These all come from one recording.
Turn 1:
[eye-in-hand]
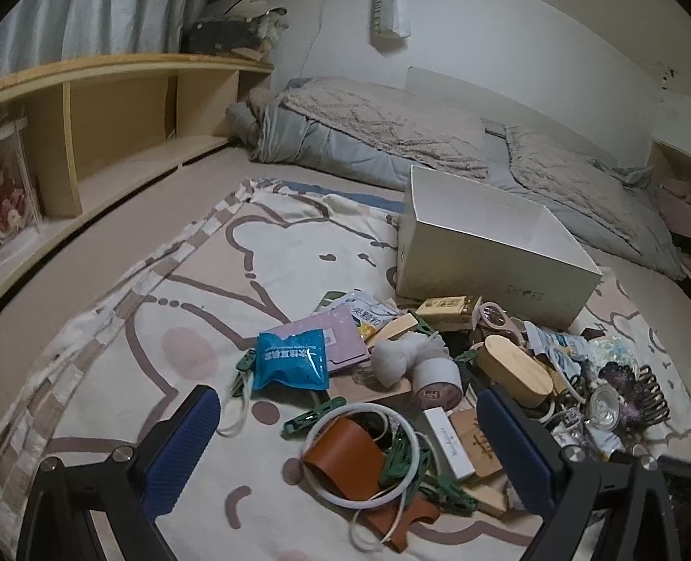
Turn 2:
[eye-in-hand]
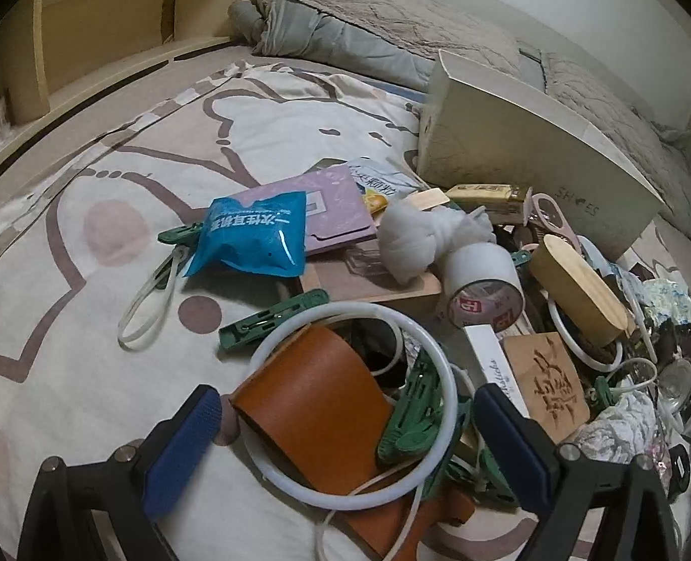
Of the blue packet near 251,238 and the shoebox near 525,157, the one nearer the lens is the blue packet.
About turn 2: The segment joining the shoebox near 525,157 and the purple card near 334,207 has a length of 0.209 m.
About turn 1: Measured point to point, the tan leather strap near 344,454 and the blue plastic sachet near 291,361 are 0.094 m apart.
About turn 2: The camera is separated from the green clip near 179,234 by 0.147 m.
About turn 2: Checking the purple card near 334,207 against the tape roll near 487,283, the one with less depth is the tape roll.
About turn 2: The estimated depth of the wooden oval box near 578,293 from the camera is 0.161 m.
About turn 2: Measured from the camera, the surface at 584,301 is 0.157 m away.
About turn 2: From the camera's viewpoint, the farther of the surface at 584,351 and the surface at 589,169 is the surface at 589,169.
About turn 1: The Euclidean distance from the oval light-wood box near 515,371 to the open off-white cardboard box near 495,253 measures 0.158 m.
